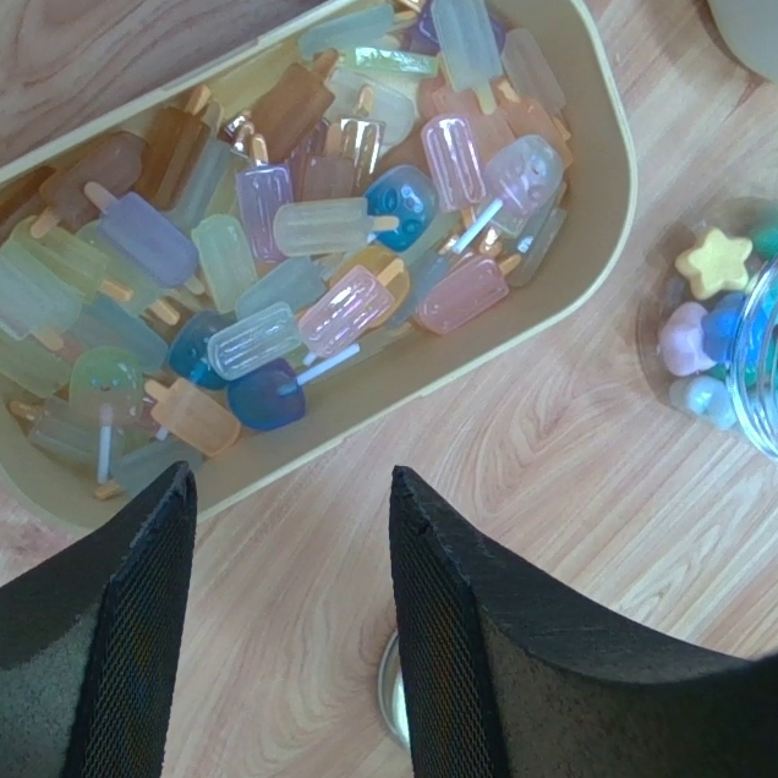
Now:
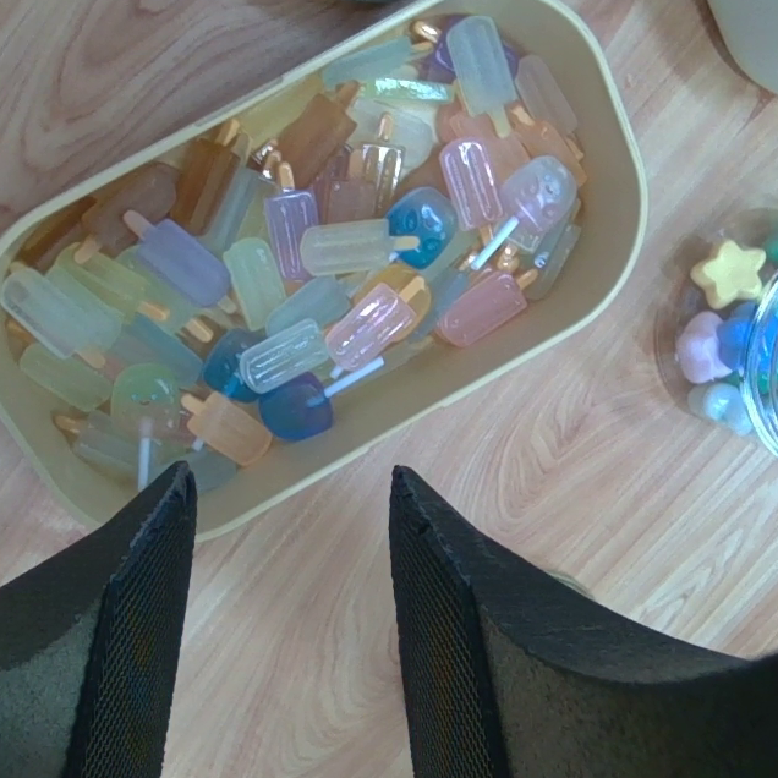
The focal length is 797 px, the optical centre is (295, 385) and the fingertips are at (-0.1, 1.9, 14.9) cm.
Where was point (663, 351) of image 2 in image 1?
[645, 342]
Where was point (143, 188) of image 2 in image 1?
[106, 159]
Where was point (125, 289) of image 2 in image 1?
[85, 266]
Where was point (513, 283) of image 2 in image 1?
[495, 268]
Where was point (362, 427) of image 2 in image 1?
[336, 417]
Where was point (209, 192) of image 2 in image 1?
[177, 165]
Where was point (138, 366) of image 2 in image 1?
[99, 349]
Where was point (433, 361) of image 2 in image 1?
[411, 349]
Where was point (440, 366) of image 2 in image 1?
[419, 354]
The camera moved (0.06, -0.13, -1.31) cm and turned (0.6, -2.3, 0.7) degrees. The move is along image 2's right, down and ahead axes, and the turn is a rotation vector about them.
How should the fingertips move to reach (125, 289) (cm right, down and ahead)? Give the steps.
Same point in image 1: (85, 266)
Lens distortion: small
Corrected for the turn = (85, 266) rotated by (-0.6, 2.3, -0.7) degrees = (118, 278)
Parallax in y = 278 − 289 = -11 px
Pixels from centre = 278 − 385 = -107 px
Depth = (focal length × move down − pixels from centre × move ahead) ÷ parallax = (797 × (-0.13) − (-107) × (-1.31)) ÷ (-11) = (-103.61 − 140.17) ÷ (-11) = -243.78 ÷ (-11) = 22.2 cm
Right of the camera = (x − centre x) × depth ÷ focal length = (125 − 295) × 22.2 ÷ 797 = -4.7 cm
Down from the camera = (y − centre y) × depth ÷ focal length = (289 − 385) × 22.2 ÷ 797 = -2.7 cm
Offset = (right, down, depth) − fingertips = (-4.7, -2.7, 22.2) − (-0.1, 1.9, 14.9) = (-4.6, -4.6, 7.3) cm
Between the fingers? no
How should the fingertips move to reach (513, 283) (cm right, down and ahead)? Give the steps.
Same point in image 1: (495, 268)
Lens distortion: small, but there's too little parallax to triangulate reliably
Depth by eye ≈ 26.1 cm
Right of the camera = (x − centre x) × depth ÷ focal length = (513 − 295) × 26.1 ÷ 797 = 7.1 cm
Down from the camera = (y − centre y) × depth ÷ focal length = (283 − 385) × 26.1 ÷ 797 = -3.3 cm
Offset = (right, down, depth) − fingertips = (7.1, -3.3, 26.1) − (-0.1, 1.9, 14.9) = (7.2, -5.2, 11.2) cm
Between the fingers? no
